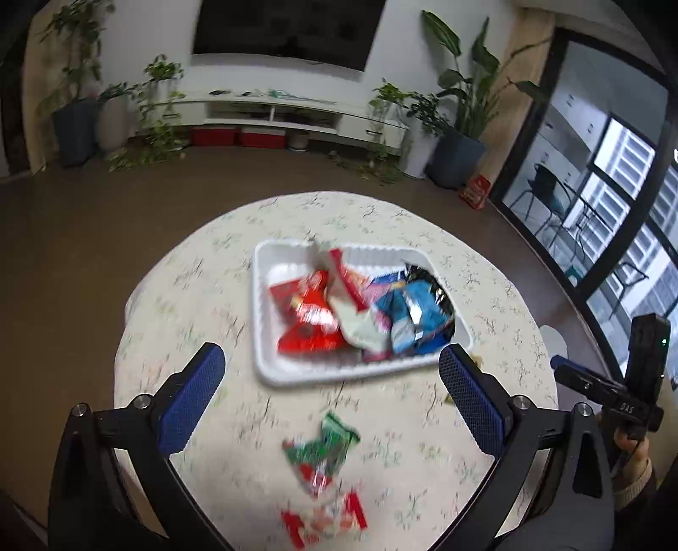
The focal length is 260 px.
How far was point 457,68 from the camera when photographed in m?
1.63

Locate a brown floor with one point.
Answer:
(85, 237)

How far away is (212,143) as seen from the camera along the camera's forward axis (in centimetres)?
174.6

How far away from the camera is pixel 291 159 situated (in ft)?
6.08

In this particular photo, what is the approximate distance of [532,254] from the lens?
78.89 inches

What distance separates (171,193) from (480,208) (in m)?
2.56

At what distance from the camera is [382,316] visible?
0.32m

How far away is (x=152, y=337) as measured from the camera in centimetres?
24.6

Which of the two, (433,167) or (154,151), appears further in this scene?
(433,167)

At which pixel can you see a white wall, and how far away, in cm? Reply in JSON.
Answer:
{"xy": [402, 51], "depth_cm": 154.8}

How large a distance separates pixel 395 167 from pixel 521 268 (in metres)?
1.40

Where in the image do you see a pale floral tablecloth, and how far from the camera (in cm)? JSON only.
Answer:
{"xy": [487, 271], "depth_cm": 50.1}

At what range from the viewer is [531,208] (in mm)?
2201

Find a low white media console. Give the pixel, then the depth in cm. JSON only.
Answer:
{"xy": [296, 114], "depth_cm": 182.5}

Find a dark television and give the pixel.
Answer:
[288,30]

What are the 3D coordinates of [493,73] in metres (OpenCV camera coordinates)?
(1.388, -1.701, 1.447)

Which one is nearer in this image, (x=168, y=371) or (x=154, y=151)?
(x=168, y=371)

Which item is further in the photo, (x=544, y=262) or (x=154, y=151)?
(x=544, y=262)

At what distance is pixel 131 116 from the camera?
1.29m

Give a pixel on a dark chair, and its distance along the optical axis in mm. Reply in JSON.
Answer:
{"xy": [546, 186], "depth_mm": 1972}

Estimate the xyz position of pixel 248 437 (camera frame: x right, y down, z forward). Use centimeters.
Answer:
(-7.9, 15.6, 20.5)

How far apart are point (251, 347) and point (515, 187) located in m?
3.10

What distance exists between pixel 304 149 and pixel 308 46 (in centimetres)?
89.1
